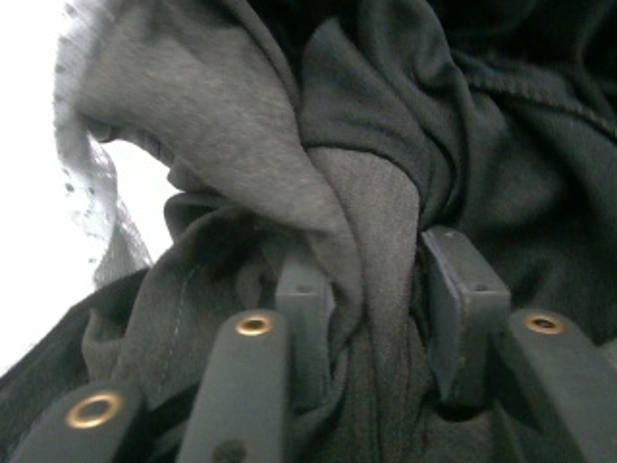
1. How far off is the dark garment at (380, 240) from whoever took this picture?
8.6 cm.
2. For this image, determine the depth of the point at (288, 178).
8.4 cm.
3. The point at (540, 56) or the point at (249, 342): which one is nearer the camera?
The point at (249, 342).
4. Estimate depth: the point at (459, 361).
7.4 cm.
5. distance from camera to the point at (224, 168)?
8.4 cm.
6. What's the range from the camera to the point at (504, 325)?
7.1 cm.
